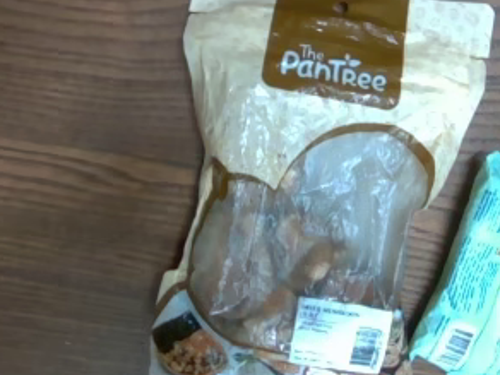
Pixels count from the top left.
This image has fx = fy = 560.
the white barcode label @ column 339, row 334 width across: 0.048 m
the white barcode label @ column 339, row 334 distance from lens: 0.286 m
Euclidean the snack pouch @ column 336, row 76–the white barcode label @ column 339, row 334: 0.131 m
